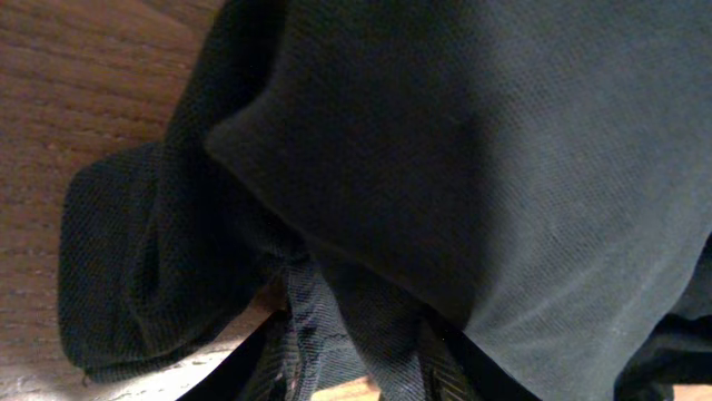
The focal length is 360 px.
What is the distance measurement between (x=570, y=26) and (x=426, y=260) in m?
0.055

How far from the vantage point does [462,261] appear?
0.277 feet

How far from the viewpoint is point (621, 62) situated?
0.250 ft

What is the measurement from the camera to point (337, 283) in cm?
8.7

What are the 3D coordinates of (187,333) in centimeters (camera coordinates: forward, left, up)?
(7.9, 3.8, -2.9)

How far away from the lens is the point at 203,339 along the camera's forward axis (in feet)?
0.286

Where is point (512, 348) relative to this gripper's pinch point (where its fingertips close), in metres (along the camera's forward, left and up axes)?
(0.014, -0.048, -0.011)

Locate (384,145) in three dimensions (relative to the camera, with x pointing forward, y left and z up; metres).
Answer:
(0.069, -0.005, 0.011)

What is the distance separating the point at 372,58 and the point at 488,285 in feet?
0.202

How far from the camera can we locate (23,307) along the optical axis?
6.9cm

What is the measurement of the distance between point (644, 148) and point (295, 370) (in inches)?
4.18

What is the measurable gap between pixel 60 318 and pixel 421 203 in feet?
0.253

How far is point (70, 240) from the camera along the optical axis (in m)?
0.071

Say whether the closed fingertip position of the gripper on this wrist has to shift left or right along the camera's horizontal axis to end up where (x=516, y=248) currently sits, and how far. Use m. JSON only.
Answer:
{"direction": "right", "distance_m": 0.040}

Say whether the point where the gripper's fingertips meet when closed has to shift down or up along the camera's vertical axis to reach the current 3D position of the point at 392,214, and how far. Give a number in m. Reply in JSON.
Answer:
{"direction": "up", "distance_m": 0.031}

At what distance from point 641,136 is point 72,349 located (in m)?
0.138

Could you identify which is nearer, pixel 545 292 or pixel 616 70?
pixel 616 70

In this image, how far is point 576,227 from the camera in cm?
9.3

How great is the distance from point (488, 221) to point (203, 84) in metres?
0.065

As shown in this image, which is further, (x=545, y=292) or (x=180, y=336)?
(x=545, y=292)

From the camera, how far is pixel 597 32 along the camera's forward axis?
71 mm

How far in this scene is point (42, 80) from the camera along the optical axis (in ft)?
0.209

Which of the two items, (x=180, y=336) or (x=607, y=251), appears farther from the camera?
(x=607, y=251)

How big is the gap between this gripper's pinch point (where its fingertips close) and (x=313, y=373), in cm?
2.2

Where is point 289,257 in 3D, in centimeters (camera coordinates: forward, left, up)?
(8.5, 1.6, -1.3)
